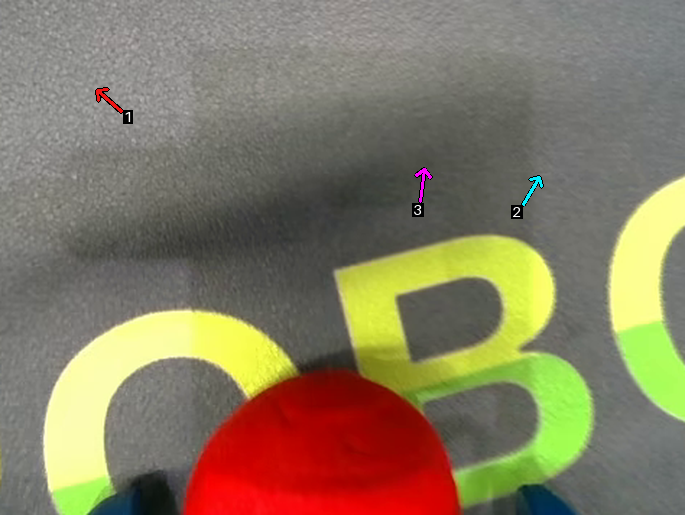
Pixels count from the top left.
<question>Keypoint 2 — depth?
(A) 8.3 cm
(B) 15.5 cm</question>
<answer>A</answer>
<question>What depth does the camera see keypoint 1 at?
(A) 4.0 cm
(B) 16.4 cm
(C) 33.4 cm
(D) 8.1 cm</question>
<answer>D</answer>
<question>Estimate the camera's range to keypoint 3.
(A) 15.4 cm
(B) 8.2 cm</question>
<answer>B</answer>
